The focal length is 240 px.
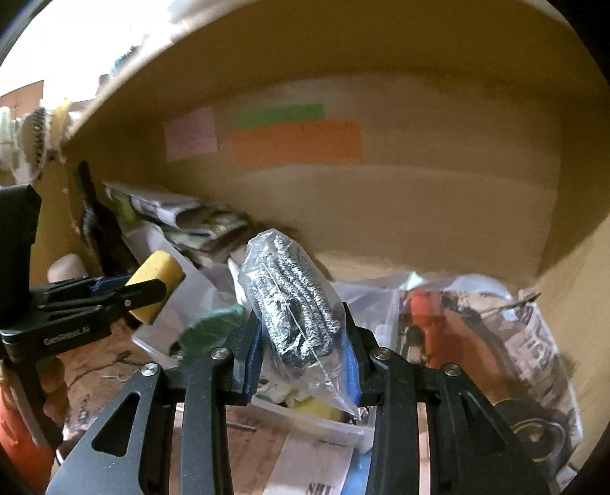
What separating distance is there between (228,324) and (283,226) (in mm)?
203

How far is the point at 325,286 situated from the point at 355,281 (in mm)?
283

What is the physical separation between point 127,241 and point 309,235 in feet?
0.952

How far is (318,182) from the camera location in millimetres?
329

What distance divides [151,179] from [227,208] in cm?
24.4

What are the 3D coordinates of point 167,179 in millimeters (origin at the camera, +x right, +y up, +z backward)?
(-287, 159, -440)

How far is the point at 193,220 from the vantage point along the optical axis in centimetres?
34.2

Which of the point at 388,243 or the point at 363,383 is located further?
the point at 388,243

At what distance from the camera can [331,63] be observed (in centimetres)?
21.0

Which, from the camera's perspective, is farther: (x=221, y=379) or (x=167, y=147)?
(x=167, y=147)

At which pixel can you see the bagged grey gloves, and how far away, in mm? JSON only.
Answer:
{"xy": [294, 305], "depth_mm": 102}

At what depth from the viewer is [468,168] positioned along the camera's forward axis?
232 mm

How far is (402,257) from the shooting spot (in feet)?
1.084

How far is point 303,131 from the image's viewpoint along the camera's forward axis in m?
0.299

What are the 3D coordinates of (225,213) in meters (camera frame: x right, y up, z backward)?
(-0.128, 0.067, -0.393)

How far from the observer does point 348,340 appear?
3.54 inches

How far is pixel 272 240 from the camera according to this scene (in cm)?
11.8

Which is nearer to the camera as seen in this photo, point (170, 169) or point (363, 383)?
point (363, 383)
